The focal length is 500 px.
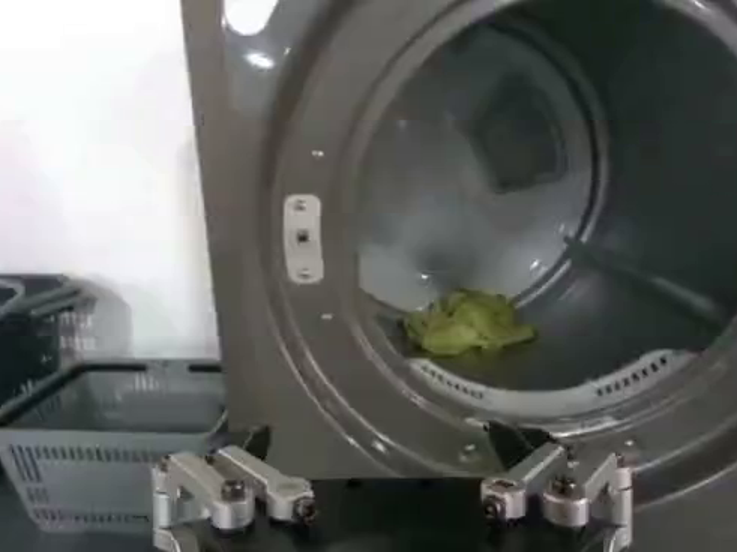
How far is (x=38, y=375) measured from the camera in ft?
1.797

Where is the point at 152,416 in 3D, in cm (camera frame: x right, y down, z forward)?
(-25.3, 16.4, 56.7)

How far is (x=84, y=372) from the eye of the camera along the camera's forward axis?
562 millimetres

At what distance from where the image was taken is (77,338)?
2.084ft

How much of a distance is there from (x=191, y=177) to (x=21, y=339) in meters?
0.258

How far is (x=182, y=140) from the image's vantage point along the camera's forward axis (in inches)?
21.97

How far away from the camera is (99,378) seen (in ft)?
1.847

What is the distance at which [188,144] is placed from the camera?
560 mm

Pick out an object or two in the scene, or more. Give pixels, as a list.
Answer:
- clothes (470, 321)

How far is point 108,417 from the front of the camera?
0.566 m

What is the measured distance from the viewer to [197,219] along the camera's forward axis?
0.590m

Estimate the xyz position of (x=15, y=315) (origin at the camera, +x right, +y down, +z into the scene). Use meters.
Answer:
(-0.376, 0.043, 0.509)
